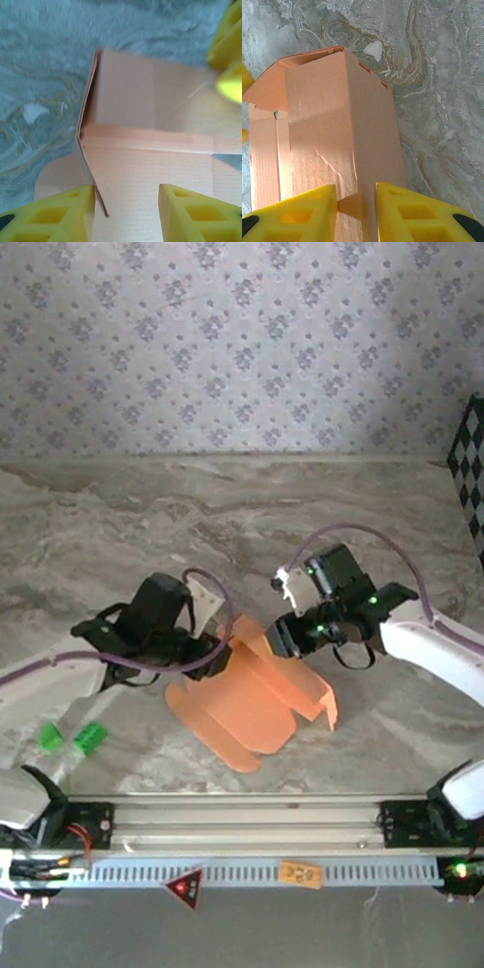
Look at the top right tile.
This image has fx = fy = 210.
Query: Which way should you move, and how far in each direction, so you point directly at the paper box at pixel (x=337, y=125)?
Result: Left by 9 mm; up by 25 mm
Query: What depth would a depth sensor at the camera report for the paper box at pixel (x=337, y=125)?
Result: Around 99 mm
